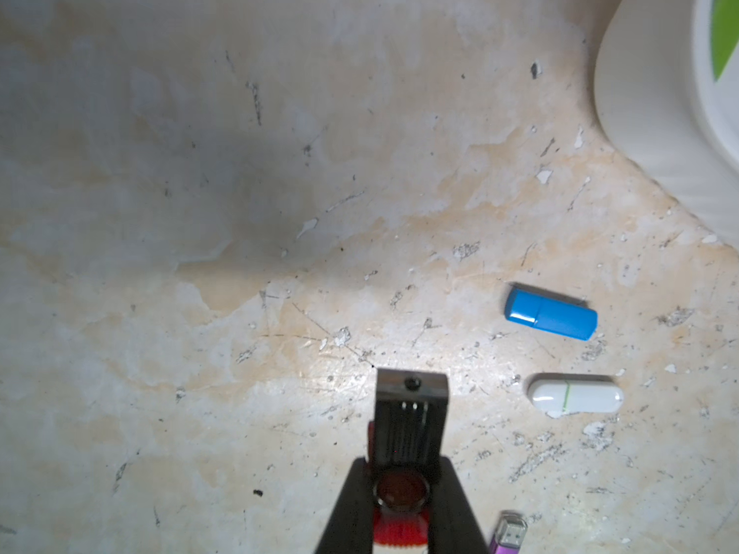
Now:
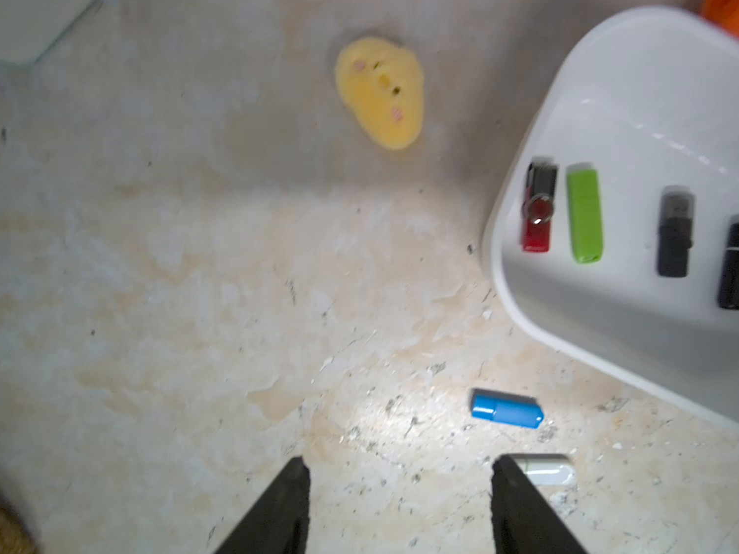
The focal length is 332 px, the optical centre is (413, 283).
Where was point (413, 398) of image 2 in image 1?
[430, 290]
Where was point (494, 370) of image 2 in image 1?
[542, 259]
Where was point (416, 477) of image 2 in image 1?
hidden
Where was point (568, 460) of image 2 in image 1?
[614, 383]
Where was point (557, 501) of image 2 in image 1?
[591, 433]
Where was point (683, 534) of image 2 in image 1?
[719, 471]
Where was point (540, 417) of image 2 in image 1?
[593, 326]
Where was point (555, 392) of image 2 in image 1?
[612, 296]
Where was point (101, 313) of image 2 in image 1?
out of view
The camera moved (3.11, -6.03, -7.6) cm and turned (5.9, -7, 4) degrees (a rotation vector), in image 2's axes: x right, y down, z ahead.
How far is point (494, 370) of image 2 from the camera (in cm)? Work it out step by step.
In image 1: (542, 259)
Lens distortion: small
Corrected for the turn = (542, 259) rotated by (-5.9, 7, -4) degrees = (590, 282)
Shift in x = 590 − 494 = 96 px
Pixels from centre = 590 − 413 = 177 px
Depth = (focal length × move right − pixels from centre × move ahead) ÷ shift = (332 × 3.11 − 177 × (-7.6)) ÷ 96 = (1032.52 − (-1345.2)) ÷ 96 = 2377.72 ÷ 96 = 24.8 cm
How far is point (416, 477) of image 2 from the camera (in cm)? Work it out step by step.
In image 1: hidden, so can't triangulate
Depth ≈ 25.5 cm
